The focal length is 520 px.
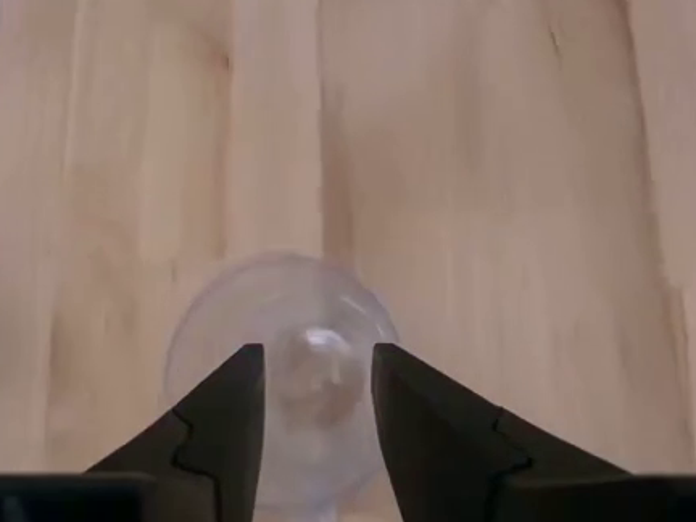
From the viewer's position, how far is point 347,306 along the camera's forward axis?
0.23m

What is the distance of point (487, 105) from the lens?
0.811ft

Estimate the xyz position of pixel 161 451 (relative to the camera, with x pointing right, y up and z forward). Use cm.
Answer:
(-2.2, -2.3, 5.9)

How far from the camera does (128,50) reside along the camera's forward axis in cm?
27.3

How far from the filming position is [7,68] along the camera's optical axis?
0.916ft

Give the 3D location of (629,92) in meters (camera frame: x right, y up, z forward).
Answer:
(0.119, 0.072, 0.243)

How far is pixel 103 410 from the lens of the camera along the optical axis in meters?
0.23

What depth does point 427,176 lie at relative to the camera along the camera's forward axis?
0.797 feet

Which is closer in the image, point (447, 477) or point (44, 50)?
point (447, 477)

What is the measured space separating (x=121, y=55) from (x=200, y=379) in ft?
0.59

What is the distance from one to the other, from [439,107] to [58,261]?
0.20 metres

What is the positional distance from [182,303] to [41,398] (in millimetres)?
86

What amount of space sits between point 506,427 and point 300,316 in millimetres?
166

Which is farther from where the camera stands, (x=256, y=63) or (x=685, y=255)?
(x=256, y=63)

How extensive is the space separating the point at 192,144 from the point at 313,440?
6.05 inches

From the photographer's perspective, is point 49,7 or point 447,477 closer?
point 447,477

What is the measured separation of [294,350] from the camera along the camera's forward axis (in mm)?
229

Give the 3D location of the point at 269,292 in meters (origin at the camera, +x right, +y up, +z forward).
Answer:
(-0.036, -0.014, 0.237)

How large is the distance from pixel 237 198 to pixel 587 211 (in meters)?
0.15

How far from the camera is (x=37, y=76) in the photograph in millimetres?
276

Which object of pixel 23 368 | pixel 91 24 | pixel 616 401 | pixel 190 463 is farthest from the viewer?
pixel 91 24

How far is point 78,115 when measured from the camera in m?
0.27

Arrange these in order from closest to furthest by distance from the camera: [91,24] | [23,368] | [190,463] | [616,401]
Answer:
1. [190,463]
2. [616,401]
3. [23,368]
4. [91,24]
